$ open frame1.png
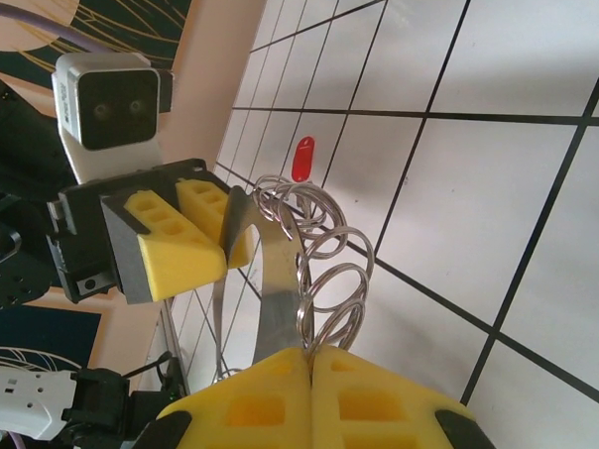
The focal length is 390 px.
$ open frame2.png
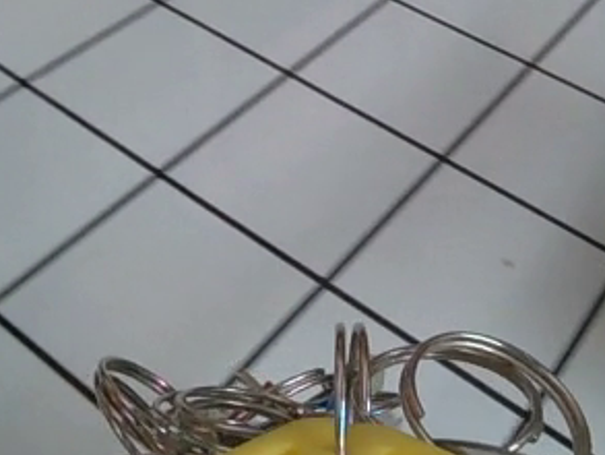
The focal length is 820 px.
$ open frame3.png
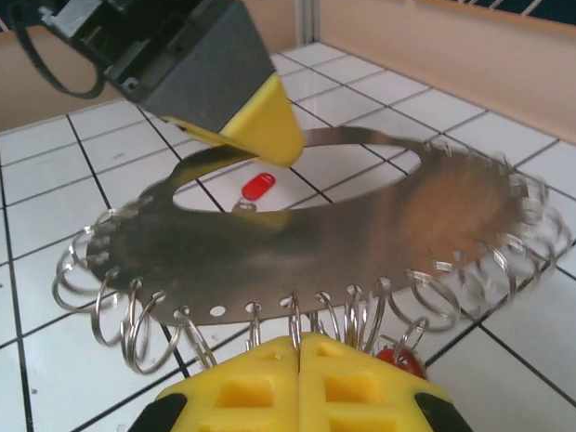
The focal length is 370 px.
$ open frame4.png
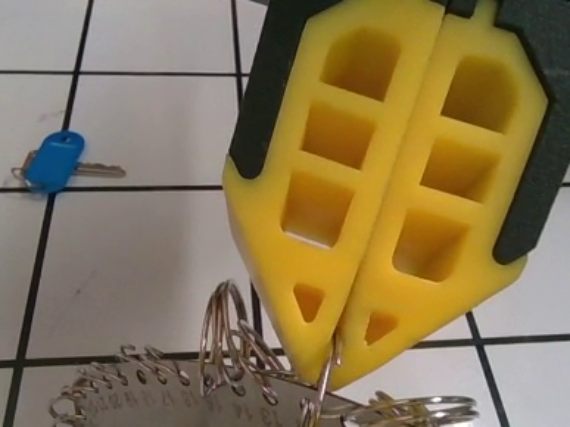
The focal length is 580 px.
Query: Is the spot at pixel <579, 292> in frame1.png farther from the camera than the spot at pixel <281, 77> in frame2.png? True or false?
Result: false
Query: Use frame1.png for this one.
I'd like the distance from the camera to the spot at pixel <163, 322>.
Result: 78.7cm
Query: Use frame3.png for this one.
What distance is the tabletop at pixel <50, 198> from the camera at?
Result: 42.7cm
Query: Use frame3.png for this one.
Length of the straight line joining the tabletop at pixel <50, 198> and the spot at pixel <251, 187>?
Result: 23.8cm
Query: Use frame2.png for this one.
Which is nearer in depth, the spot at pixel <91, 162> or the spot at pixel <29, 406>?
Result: the spot at pixel <29, 406>
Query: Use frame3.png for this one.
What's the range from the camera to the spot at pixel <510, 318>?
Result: 27.7cm
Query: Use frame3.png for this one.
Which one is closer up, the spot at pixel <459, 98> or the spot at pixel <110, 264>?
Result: the spot at pixel <110, 264>
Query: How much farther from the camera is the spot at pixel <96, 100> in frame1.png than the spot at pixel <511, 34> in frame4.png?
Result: 10.3cm
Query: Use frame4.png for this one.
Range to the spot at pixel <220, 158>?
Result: 33.0cm
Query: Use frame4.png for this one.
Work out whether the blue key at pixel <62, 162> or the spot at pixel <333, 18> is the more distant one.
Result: the blue key at pixel <62, 162>
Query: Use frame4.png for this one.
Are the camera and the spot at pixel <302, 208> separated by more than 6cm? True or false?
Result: true
